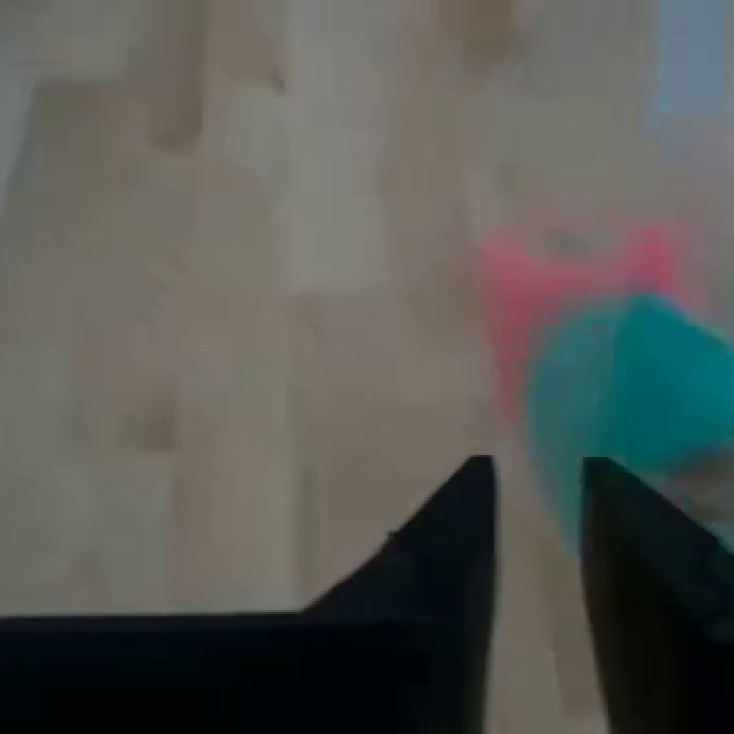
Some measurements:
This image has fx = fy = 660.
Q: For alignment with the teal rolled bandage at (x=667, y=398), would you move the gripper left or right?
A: Right for the teal rolled bandage at (x=667, y=398).
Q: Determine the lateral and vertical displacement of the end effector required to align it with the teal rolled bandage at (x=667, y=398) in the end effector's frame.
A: It's 0.070 meters to the right and 0.048 meters down in the gripper's frame.
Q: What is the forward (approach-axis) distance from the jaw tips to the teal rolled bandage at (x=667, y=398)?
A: Approx. 0.149 meters.
